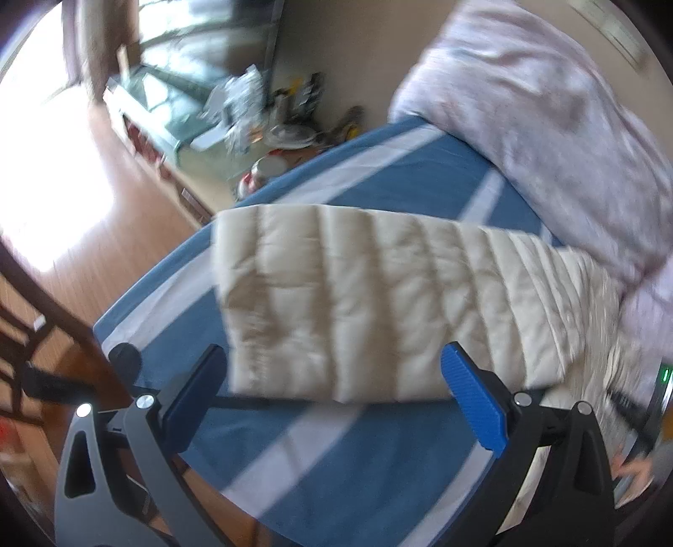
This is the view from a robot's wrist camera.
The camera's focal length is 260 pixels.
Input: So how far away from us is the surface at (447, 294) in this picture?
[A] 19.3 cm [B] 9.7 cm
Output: A
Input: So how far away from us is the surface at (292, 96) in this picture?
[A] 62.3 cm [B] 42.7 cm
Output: A
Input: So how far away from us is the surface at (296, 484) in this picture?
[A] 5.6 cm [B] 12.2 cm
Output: B
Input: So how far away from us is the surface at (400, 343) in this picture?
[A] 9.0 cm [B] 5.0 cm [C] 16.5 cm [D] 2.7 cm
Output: C
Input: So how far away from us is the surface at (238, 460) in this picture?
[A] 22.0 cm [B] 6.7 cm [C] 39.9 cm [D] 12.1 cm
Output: D
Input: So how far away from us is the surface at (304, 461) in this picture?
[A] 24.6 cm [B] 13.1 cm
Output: B
